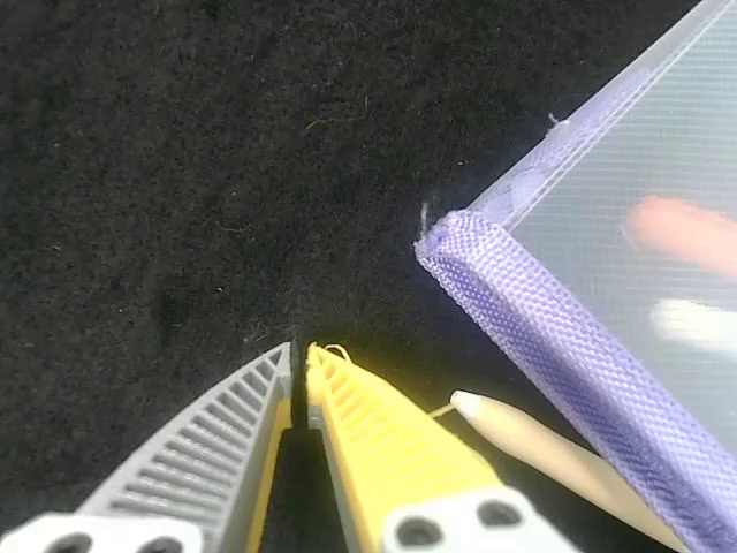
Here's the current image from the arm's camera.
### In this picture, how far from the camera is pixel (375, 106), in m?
0.137 metres

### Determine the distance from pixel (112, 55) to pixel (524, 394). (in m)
0.136 metres

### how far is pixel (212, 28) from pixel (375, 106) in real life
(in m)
0.047 metres

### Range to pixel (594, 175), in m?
0.139 metres

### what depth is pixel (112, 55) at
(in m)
0.133 metres

